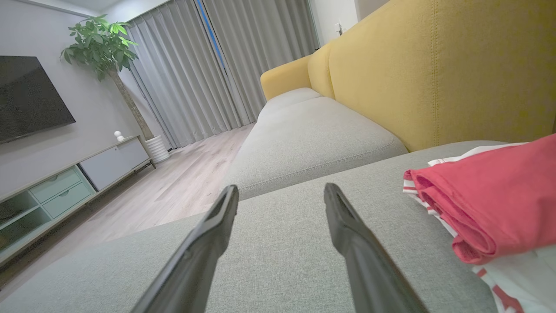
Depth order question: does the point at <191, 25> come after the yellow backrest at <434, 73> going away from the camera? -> Yes.
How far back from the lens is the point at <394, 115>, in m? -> 0.611 m.
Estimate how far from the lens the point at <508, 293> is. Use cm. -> 13.5 cm.
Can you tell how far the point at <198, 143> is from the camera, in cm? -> 350.8 cm.
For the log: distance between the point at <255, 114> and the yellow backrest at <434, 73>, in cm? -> 333.4 cm.
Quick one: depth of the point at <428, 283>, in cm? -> 17.7 cm.
